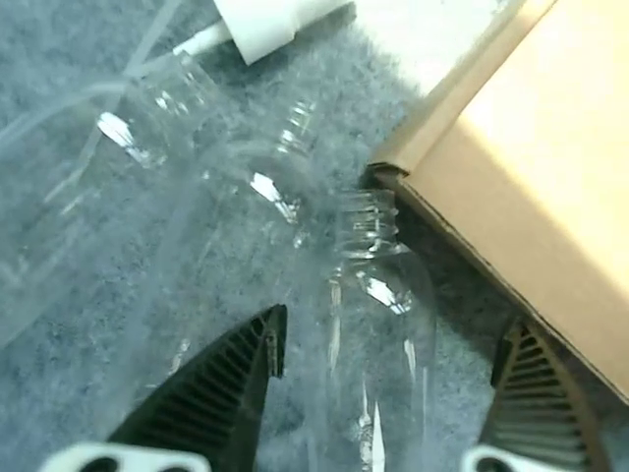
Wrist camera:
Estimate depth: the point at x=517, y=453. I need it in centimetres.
about 8.0 cm
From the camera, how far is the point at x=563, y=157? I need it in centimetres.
about 14.7 cm
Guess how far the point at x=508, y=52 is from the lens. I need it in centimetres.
about 10.4 cm
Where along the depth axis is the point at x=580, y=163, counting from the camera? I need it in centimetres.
about 14.8 cm
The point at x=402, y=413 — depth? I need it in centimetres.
about 16.1 cm
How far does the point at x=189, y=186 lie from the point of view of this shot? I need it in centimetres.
about 14.7 cm
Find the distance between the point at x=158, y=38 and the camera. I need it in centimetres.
about 14.0 cm
